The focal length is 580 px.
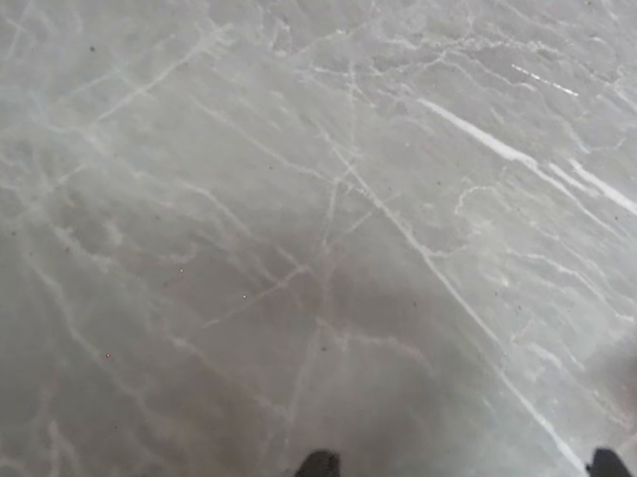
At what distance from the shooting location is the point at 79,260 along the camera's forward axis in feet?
0.433

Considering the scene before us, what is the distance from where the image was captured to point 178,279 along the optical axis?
0.132m

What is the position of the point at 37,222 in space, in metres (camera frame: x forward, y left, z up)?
(0.133, 0.053, 0.004)

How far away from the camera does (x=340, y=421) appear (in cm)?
12.9

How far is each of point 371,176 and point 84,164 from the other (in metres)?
0.058

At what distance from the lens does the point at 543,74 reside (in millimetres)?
137

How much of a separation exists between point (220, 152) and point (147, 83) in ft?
0.068

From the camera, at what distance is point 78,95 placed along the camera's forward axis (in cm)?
13.5

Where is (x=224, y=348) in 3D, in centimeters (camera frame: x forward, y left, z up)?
(13.1, 1.7, -2.0)

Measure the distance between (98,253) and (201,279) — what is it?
2.0cm

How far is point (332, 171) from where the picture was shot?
5.28 inches

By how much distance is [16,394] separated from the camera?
130mm

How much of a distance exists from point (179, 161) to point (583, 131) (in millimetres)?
95

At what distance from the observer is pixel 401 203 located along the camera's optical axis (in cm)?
13.4

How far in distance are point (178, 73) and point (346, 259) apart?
0.174 feet

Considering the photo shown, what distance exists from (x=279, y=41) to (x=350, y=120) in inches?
0.93

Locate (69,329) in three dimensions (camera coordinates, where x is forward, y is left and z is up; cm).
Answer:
(13.1, 4.6, -1.5)

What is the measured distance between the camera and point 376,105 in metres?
0.136
